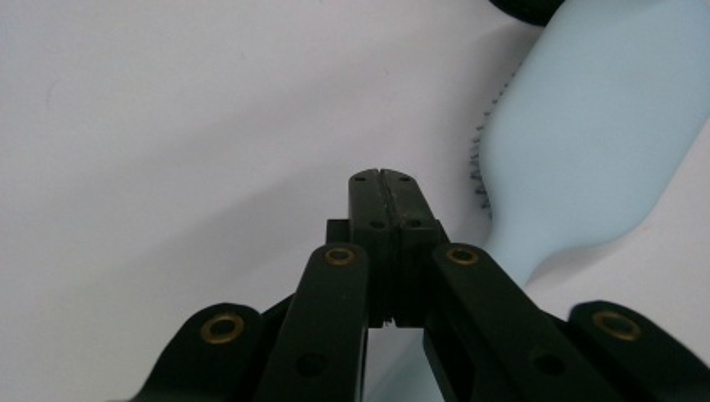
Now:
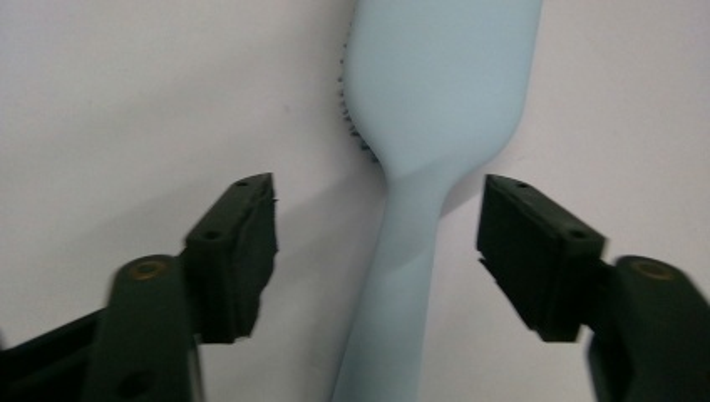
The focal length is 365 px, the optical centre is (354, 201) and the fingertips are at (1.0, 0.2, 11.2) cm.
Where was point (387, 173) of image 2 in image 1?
[495, 221]
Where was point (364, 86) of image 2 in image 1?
[500, 141]
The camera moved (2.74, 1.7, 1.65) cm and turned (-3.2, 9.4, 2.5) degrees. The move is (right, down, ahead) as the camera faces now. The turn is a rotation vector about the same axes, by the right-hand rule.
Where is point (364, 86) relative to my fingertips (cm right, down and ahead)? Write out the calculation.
Match in image 1: (500, 141)
Lens distortion: small
Corrected for the turn = (500, 141) rotated by (3.2, -9.4, -2.5) degrees = (432, 118)
Disparity in x = 432 − 364 = 68 px
Pixels from centre = 432 − 354 = 78 px
Depth = (focal length × move right − pixels from centre × move ahead) ÷ disparity = (365 × 2.74 − 78 × 1.65) ÷ 68 = (1000.1 − 128.7) ÷ 68 = 871.4 ÷ 68 = 12.8 cm
Right of the camera = (x − centre x) × depth ÷ focal length = (364 − 354) × 12.8 ÷ 365 = 0.4 cm
Down from the camera = (y − centre y) × depth ÷ focal length = (86 − 201) × 12.8 ÷ 365 = -4.0 cm
From the fingertips = (right, down, depth) − fingertips = (0.4, -4.0, 12.8) − (1.0, 0.2, 11.2) = (-0.6, -4.2, 1.6) cm
Is that point where the fingertips would close? no
